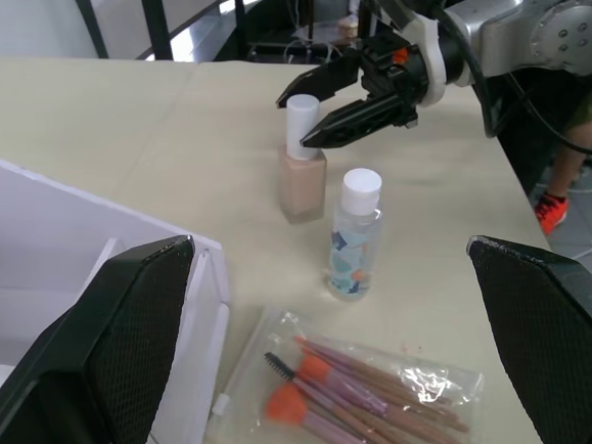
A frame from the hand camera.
pixel <4, 189> observed depth: 212 millimetres.
how much farther pixel <530, 224> is than pixel <258, 342>: 83 millimetres.
farther from viewpoint pixel <285, 408> vs pixel <409, 35>: Pixel <409, 35>.
